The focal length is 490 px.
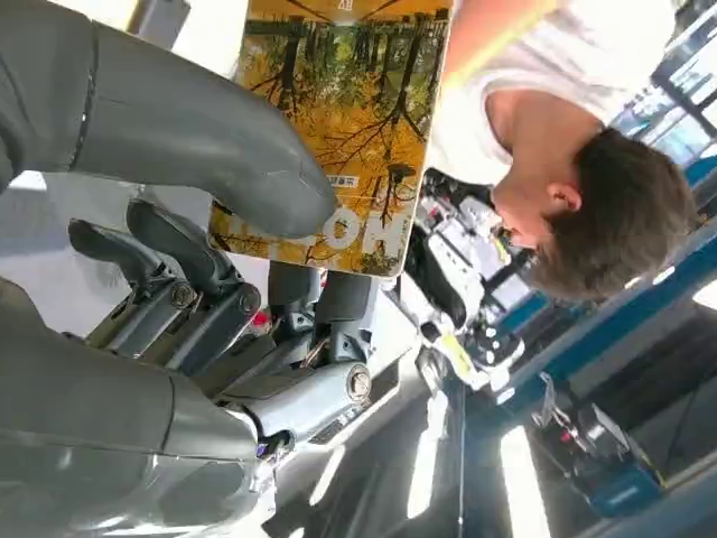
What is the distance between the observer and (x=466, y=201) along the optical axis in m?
4.187

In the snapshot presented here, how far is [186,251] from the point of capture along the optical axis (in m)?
0.146

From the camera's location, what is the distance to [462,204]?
4.277 metres

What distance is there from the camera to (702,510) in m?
2.042

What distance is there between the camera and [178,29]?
17.88 inches

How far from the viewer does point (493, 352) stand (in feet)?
7.197

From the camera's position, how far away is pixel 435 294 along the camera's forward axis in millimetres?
1997

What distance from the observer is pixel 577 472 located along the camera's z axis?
2.113m

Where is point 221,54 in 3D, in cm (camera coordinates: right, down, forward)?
(-15.8, -24.7, 54.8)

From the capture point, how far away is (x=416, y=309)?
195.4cm

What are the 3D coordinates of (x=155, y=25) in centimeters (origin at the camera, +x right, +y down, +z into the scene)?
(-18.5, -22.2, 42.8)
